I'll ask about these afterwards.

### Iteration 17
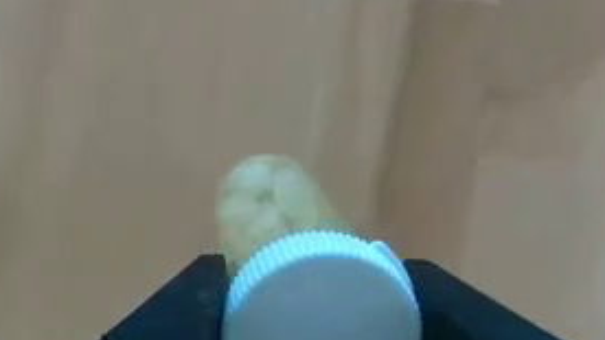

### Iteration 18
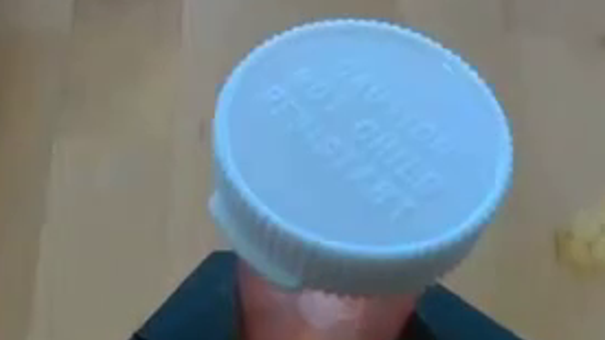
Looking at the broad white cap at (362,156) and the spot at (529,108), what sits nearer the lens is the broad white cap at (362,156).
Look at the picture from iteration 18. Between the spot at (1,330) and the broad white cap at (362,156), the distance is 0.225 meters.
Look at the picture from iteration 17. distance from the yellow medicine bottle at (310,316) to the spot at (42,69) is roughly 0.122 meters
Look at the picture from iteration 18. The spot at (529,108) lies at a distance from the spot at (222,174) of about 0.258 meters.
